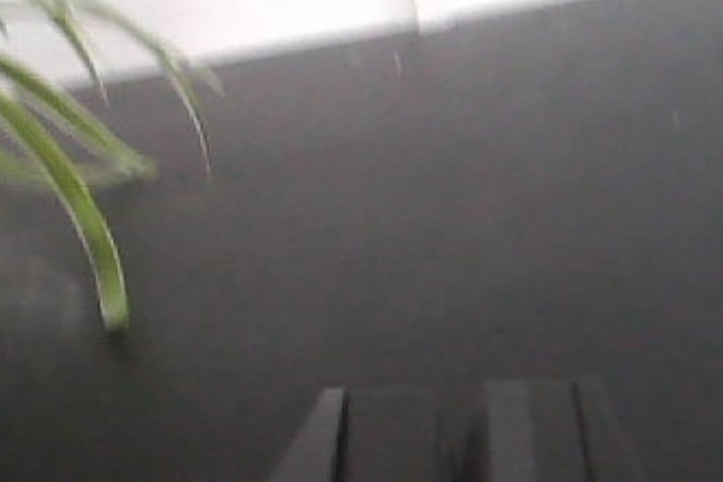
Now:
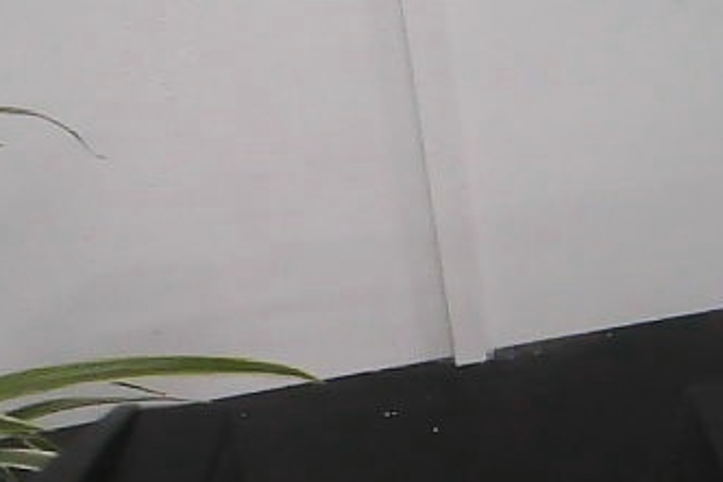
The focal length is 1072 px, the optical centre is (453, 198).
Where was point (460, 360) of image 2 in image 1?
[424, 27]
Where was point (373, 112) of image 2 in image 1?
out of view
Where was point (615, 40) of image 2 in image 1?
out of view
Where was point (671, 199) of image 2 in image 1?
out of view
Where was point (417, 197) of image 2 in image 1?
out of view
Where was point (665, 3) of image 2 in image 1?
out of view
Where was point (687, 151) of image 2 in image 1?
out of view
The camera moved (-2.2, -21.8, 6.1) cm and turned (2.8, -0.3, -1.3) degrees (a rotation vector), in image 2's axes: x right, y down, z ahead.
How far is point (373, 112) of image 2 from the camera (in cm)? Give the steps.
Same point in image 1: out of view, so can't triangulate
Depth ~ 72.0 cm
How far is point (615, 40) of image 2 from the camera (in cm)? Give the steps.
Same point in image 1: out of view, so can't triangulate
Depth ~ 72.4 cm
